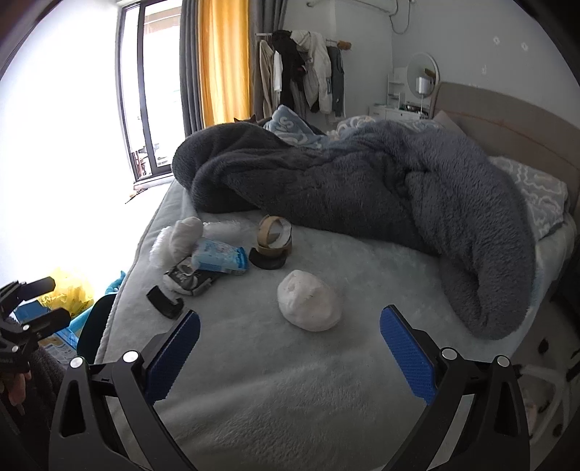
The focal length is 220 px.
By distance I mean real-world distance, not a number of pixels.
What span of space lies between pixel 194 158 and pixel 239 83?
1.680 meters

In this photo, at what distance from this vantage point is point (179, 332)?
0.085 meters

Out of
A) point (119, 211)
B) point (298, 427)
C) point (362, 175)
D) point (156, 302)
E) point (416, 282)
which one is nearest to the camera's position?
point (298, 427)

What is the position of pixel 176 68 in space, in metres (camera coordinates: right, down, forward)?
(-1.137, -1.760, 1.493)

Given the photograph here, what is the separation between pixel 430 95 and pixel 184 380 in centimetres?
245.6

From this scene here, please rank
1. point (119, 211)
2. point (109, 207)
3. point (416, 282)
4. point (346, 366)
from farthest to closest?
point (119, 211)
point (109, 207)
point (416, 282)
point (346, 366)

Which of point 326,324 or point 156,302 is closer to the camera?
point 326,324

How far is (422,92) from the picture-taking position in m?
1.449

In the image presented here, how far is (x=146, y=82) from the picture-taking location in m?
1.457

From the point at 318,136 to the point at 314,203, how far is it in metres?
0.520

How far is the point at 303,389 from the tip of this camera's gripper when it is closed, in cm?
9.1

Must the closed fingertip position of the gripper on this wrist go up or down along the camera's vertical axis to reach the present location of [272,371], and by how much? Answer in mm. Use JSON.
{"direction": "down", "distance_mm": 77}

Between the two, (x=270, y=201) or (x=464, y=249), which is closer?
(x=464, y=249)

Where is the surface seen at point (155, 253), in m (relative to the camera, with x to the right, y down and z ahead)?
(-0.190, 0.014, 0.275)

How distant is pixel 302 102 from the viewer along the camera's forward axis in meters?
1.755

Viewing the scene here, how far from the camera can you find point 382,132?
1.358 feet

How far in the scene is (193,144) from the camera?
43.1 cm

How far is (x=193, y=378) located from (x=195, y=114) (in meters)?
2.028

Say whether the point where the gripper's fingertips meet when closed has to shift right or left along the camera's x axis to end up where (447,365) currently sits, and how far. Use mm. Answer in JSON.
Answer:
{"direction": "right", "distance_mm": 54}

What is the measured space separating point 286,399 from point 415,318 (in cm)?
16.5

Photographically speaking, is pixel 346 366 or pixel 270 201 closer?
pixel 346 366

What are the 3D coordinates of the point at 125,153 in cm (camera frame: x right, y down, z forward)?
(-172.1, -94.9, 171.3)

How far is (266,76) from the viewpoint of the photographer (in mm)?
1415

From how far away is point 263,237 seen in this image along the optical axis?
30.3 cm

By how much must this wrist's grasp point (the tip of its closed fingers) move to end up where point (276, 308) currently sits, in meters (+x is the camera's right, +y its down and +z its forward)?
(-0.015, 0.035, 0.107)

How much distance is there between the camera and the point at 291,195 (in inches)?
14.80

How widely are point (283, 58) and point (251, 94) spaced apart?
1.507 ft
